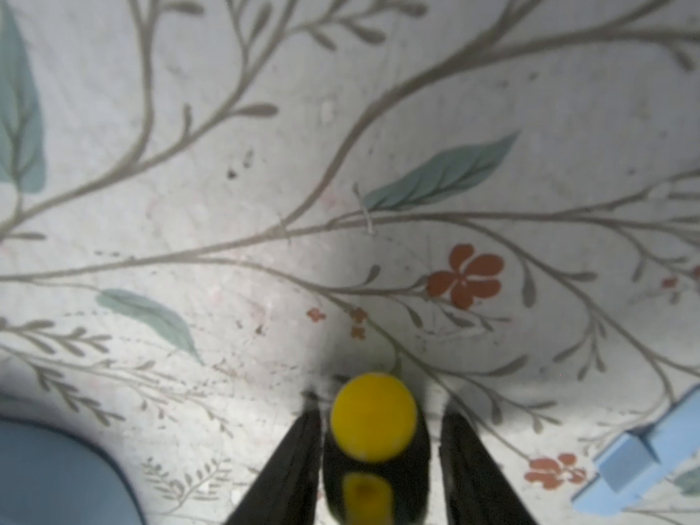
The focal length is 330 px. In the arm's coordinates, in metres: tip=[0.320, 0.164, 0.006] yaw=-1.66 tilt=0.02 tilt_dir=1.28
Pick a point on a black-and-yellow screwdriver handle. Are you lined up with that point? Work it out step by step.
Black-and-yellow screwdriver handle: pixel (373, 415)
Spot straight below the gripper: (387, 433)
Gap right in the image ≈ -0.003 m
Gap up in the image ≈ 0.021 m
Image right, in the arm's axes = (cos(yaw), sin(yaw)) = (cos(-1.66), sin(-1.66)) = (-0.089, -0.996)
Image up, in the arm's axes = (-sin(yaw), cos(yaw)) = (0.996, -0.089)
Move = gap right * image right + gap up * image up = -0.003 * (-0.089, -0.996) + 0.021 * (0.996, -0.089) = (0.021, 0.001) m
New position = tip + move = (0.320, 0.164) + (0.021, 0.001) = (0.341, 0.165) m
Distance to move = sqrt(0.021^2 + 0.001^2) = 0.021 m
Lined up (within 0.02 m)? 0.021 >= 0.02, so no
